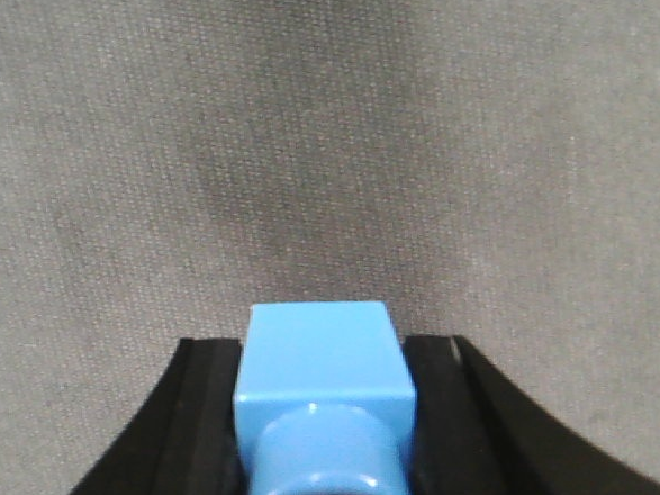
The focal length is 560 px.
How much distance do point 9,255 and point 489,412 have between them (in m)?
0.155

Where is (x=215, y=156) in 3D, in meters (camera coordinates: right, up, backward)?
(-0.035, 0.028, -0.169)

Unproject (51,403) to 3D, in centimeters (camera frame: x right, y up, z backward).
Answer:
(-9.2, -5.1, -18.5)

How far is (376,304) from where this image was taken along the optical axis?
0.375 feet

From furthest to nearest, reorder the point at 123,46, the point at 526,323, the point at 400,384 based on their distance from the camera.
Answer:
1. the point at 526,323
2. the point at 123,46
3. the point at 400,384

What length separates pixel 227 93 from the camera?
165 mm

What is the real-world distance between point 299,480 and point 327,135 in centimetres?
11.6

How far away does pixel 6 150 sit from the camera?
6.63 inches

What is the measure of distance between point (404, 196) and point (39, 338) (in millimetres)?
126

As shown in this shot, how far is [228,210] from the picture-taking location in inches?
6.83

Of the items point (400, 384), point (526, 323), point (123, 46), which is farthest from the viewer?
point (526, 323)

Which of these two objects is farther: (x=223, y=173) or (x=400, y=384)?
(x=223, y=173)

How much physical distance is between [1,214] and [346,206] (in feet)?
0.353

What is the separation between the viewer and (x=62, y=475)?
0.190 m

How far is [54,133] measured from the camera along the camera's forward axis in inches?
6.59

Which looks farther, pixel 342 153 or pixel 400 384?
pixel 342 153

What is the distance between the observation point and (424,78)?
16.6cm

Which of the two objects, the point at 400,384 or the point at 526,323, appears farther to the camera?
the point at 526,323

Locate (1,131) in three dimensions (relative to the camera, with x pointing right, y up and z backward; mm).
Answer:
(-100, 35, -167)

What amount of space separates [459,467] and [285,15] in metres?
0.133

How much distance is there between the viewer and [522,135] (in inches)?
6.69

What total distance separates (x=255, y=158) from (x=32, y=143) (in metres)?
0.068

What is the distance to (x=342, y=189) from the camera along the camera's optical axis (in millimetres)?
173
